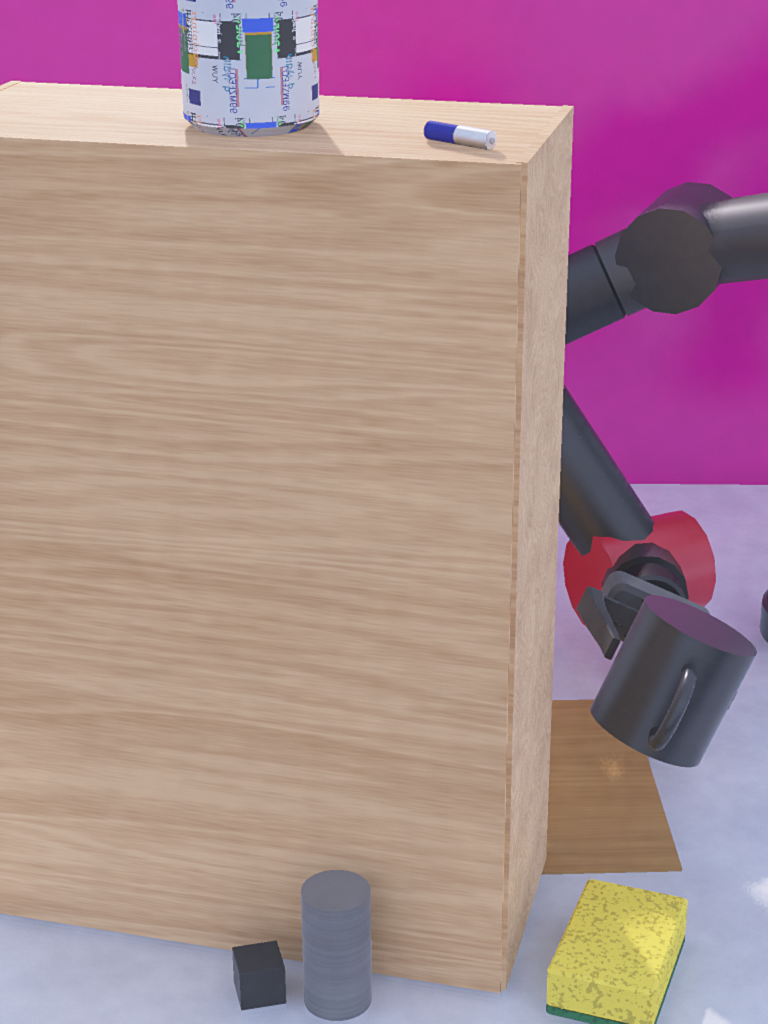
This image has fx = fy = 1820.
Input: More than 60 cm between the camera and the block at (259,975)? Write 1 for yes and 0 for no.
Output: 1
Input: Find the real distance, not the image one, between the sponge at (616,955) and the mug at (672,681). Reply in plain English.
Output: Best guess: 18.8 cm.
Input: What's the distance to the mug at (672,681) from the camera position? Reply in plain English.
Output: Depth: 123.0 cm.
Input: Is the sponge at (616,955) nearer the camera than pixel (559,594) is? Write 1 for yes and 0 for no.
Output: 1
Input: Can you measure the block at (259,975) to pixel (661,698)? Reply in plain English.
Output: Somewhere around 32.5 cm.
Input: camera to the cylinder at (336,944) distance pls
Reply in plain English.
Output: 113.1 cm or so.
